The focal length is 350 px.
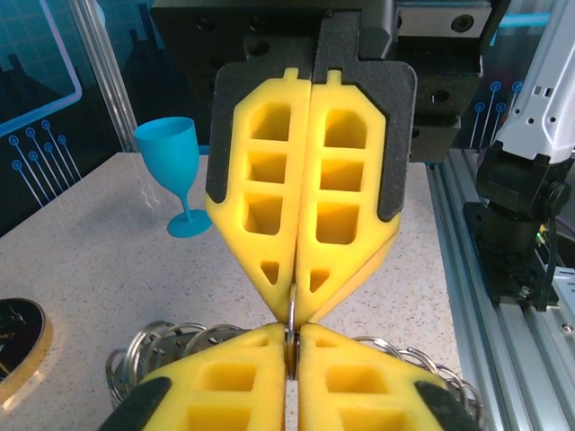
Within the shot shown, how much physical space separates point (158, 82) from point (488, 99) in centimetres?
69.0

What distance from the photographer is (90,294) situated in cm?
46.3

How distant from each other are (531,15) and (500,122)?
7.13 inches

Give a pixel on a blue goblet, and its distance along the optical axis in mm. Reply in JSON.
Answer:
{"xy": [175, 171], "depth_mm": 484}

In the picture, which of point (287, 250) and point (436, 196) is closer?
point (287, 250)

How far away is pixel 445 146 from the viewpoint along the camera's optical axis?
136 mm

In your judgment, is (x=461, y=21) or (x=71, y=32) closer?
(x=461, y=21)

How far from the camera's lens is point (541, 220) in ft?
1.277

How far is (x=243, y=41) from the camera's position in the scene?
0.340 feet

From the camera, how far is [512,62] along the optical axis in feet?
2.012

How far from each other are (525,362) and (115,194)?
0.685 meters

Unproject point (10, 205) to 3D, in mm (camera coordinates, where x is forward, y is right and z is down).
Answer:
(609, -488, -17)

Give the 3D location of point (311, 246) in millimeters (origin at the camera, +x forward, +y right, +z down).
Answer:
(87, 6, 8)

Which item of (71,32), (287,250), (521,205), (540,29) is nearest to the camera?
(287,250)

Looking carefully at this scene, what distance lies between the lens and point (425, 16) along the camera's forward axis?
10.3 cm

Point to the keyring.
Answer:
[292,310]

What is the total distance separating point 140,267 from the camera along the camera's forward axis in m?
0.499

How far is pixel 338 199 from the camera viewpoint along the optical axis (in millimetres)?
86

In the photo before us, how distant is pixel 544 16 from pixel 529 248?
40.8cm
